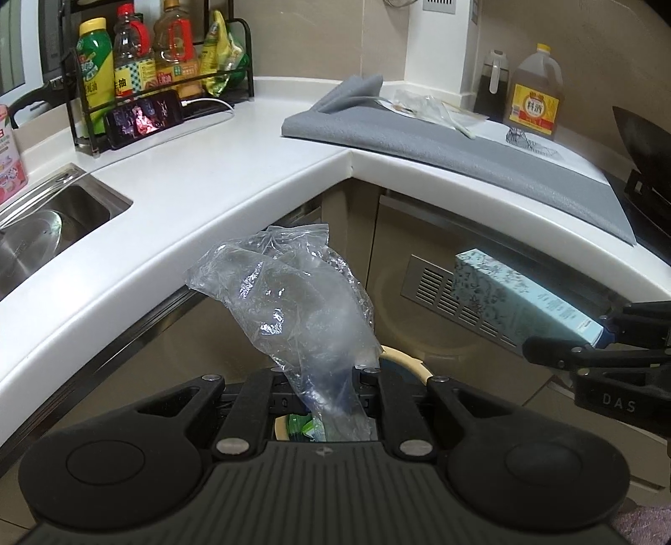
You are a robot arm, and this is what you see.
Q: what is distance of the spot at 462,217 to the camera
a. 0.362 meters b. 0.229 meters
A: a. 0.362 meters
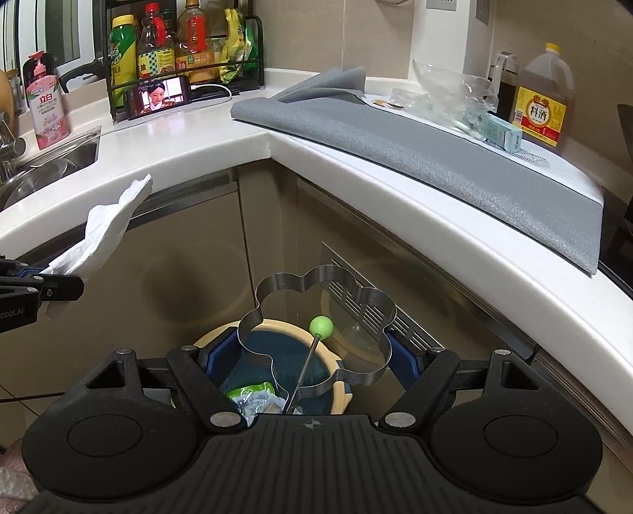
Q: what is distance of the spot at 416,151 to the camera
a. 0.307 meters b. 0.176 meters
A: a. 0.307 meters
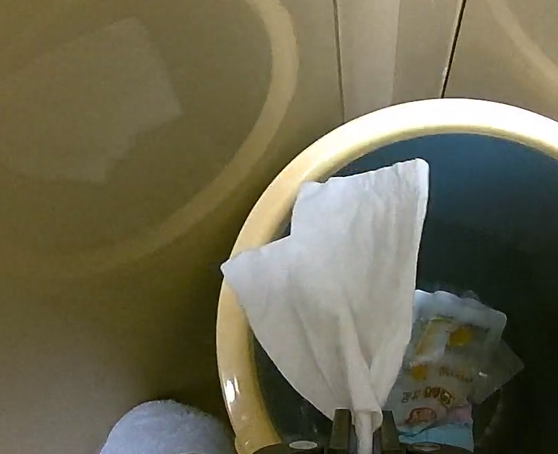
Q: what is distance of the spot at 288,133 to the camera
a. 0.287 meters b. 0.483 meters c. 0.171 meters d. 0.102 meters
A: a. 0.287 meters
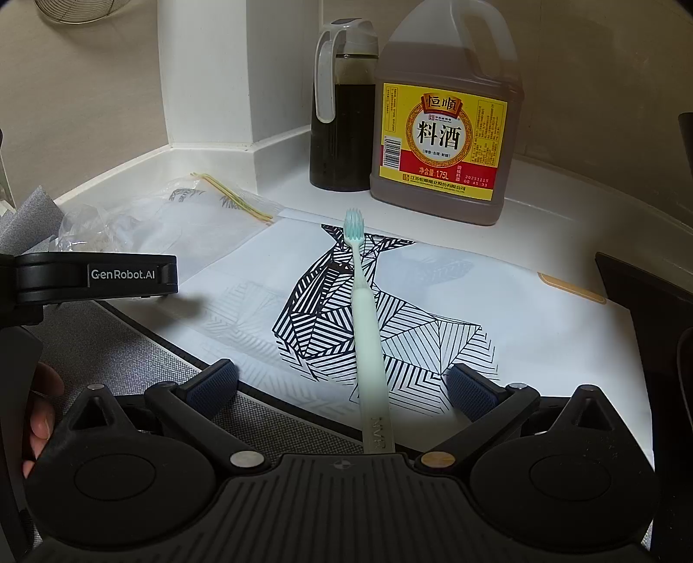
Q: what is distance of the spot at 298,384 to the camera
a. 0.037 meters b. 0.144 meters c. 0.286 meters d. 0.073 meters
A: b. 0.144 meters
